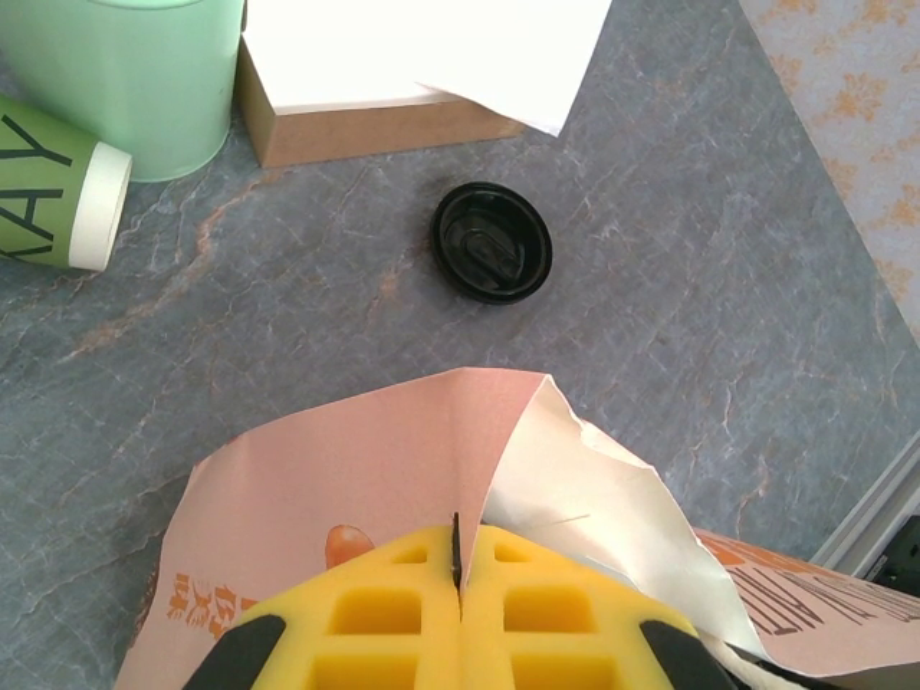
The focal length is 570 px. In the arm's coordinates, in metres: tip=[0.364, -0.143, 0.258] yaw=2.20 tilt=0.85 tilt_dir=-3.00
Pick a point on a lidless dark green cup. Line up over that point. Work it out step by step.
Lidless dark green cup: pixel (62, 178)
Spot straight below the gripper: (255, 522)
Error right in the image ≈ -0.102 m
Error up in the image ≈ 0.146 m
Image right, in the arm's axes = (cos(yaw), sin(yaw)) = (cos(2.20), sin(2.20)) = (-0.589, 0.808)
Image up, in the arm's axes = (-sin(yaw), cos(yaw)) = (-0.808, -0.589)
Move = error right * image right + error up * image up = -0.102 * (-0.589, 0.808) + 0.146 * (-0.808, -0.589) = (-0.058, -0.168) m
New position = tip + move = (0.364, -0.143) + (-0.058, -0.168) = (0.306, -0.311) m
Length of the move = sqrt((-0.058)^2 + (-0.168)^2) = 0.178 m
Lined up to begin with (within 0.02 m)? 0.178 >= 0.02, so no
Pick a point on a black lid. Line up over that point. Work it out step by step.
Black lid: pixel (490, 237)
Spot straight below the gripper: (255, 522)
Error right in the image ≈ 0.146 m
Error up in the image ≈ 0.196 m
Image right, in the arm's axes = (cos(yaw), sin(yaw)) = (cos(2.20), sin(2.20)) = (-0.589, 0.808)
Image up, in the arm's axes = (-sin(yaw), cos(yaw)) = (-0.808, -0.589)
Move = error right * image right + error up * image up = 0.146 * (-0.589, 0.808) + 0.196 * (-0.808, -0.589) = (-0.244, 0.003) m
New position = tip + move = (0.364, -0.143) + (-0.244, 0.003) = (0.120, -0.140) m
Length of the move = sqrt((-0.244)^2 + 0.003^2) = 0.244 m
Lined up to begin with (within 0.02 m)? 0.244 >= 0.02, so no
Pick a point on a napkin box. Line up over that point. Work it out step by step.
Napkin box: pixel (289, 137)
Spot straight below the gripper: (255, 522)
Error right in the image ≈ -0.004 m
Error up in the image ≈ 0.218 m
Image right, in the arm's axes = (cos(yaw), sin(yaw)) = (cos(2.20), sin(2.20)) = (-0.589, 0.808)
Image up, in the arm's axes = (-sin(yaw), cos(yaw)) = (-0.808, -0.589)
Move = error right * image right + error up * image up = -0.004 * (-0.589, 0.808) + 0.218 * (-0.808, -0.589) = (-0.174, -0.132) m
New position = tip + move = (0.364, -0.143) + (-0.174, -0.132) = (0.190, -0.275) m
Length of the move = sqrt((-0.174)^2 + (-0.132)^2) = 0.218 m
Lined up to begin with (within 0.02 m)? 0.218 >= 0.02, so no
